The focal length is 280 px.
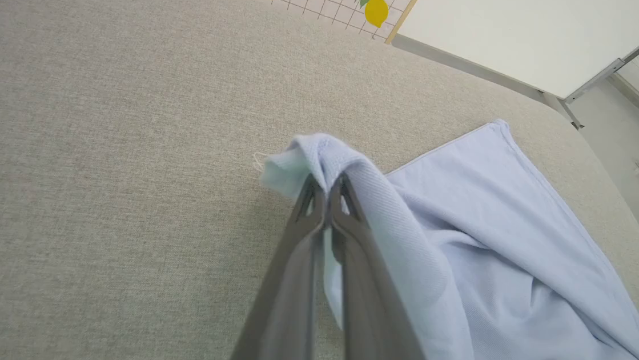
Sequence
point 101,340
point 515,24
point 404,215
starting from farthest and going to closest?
point 515,24, point 101,340, point 404,215

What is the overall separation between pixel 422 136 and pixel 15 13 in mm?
404

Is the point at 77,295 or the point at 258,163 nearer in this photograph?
the point at 77,295

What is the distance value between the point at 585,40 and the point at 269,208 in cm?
165.2

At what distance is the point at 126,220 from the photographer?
0.571 feet

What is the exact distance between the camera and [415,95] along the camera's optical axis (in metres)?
0.359

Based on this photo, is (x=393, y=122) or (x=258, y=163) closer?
(x=258, y=163)

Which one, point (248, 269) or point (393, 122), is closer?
point (248, 269)

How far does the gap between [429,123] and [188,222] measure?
0.287m

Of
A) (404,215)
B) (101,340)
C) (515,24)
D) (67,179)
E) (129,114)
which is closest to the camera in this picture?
(404,215)

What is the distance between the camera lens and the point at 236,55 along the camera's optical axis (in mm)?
272

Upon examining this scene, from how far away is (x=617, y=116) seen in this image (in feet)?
5.709

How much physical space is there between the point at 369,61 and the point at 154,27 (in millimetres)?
254

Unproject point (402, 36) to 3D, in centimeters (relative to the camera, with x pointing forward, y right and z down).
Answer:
(110.7, 34.4, -59.8)

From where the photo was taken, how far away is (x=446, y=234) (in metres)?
0.244

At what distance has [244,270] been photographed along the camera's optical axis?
0.188 metres

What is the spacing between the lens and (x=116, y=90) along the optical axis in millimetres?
208

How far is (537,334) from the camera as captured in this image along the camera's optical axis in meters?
0.227

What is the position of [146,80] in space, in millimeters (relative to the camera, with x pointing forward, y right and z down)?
(220, -143, -82)

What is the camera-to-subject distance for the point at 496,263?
0.830 feet

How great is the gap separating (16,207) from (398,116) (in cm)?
33.1

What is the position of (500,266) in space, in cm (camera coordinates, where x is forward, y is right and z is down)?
(25.3, 16.3, 7.7)

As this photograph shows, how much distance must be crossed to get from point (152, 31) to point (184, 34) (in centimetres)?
2.8
